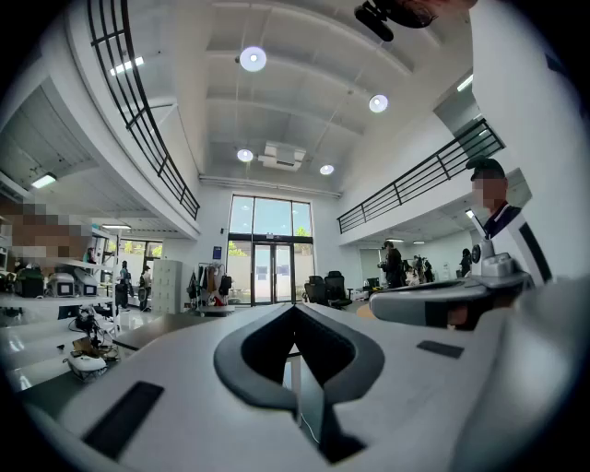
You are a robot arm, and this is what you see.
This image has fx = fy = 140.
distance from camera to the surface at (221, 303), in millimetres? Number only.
4123

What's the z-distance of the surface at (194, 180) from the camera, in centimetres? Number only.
448.7

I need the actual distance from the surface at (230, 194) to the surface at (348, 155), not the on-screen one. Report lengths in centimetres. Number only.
570.8

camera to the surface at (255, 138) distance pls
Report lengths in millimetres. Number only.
4716

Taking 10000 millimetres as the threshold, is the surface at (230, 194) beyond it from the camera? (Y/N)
N

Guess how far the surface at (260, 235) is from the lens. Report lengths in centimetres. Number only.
578.9

